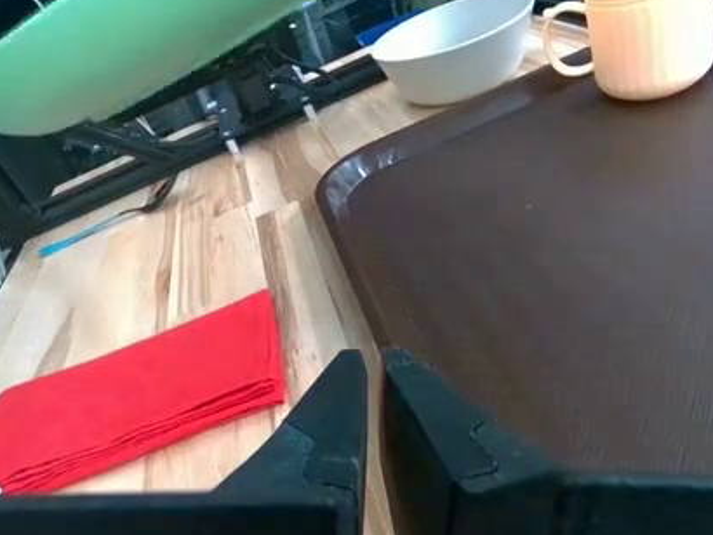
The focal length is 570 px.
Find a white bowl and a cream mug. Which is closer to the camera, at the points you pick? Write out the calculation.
White bowl: at (447, 54), depth ~ 52.8 cm
Cream mug: at (647, 9), depth ~ 39.3 cm
Depths: 39.3 < 52.8
Closer to the camera: cream mug
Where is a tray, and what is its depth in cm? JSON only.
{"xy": [599, 245], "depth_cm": 33.6}
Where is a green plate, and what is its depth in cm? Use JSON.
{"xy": [157, 14], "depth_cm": 19.1}
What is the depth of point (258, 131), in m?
0.72
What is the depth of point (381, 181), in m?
0.50
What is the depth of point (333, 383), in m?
0.09
